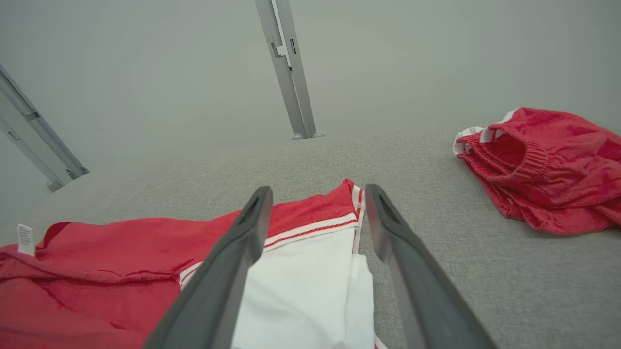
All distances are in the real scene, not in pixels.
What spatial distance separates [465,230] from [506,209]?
0.143ft

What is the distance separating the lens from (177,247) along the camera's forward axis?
9.71 inches

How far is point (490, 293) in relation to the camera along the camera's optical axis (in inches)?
6.43

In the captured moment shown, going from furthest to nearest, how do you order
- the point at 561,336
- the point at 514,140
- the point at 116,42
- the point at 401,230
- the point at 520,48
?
the point at 116,42, the point at 520,48, the point at 514,140, the point at 561,336, the point at 401,230

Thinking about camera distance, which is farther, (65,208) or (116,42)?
(116,42)

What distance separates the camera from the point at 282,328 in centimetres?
16.2

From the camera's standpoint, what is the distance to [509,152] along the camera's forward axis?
0.751 ft

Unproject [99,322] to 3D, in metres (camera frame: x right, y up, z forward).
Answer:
(-0.179, -0.126, 0.193)

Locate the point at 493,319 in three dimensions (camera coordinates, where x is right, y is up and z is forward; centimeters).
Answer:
(11.9, -9.4, 15.1)

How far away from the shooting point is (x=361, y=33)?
0.557m

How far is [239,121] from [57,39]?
0.617 metres

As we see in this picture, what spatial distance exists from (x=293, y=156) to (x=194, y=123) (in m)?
0.574

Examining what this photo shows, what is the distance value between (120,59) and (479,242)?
968 millimetres

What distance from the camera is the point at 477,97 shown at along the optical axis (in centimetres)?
59.5

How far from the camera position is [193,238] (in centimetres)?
25.1

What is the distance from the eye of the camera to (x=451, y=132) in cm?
34.9

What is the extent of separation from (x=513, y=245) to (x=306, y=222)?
0.565ft

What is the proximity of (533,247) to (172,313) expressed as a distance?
0.243m

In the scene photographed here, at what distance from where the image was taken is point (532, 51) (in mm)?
514

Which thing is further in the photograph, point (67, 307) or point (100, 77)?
point (100, 77)

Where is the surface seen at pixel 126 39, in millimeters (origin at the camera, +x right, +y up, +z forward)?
(-530, 388, 664)

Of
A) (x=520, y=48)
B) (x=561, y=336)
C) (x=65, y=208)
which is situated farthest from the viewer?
(x=520, y=48)

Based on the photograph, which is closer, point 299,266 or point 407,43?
point 299,266
